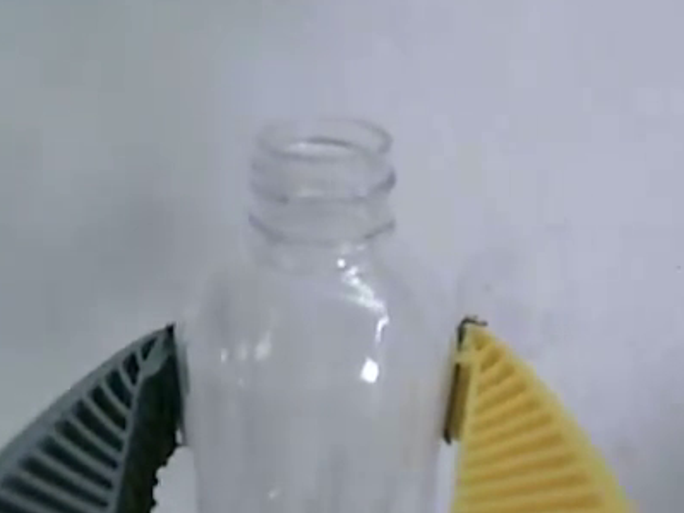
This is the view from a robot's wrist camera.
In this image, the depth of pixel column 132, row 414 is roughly 10.8 cm.
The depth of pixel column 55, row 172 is 23.2 cm.
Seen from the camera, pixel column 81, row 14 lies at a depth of 22.7 cm.
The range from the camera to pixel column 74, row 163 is 23.2 cm.
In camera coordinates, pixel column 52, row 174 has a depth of 23.2 cm.
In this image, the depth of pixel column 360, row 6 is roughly 22.6 cm.
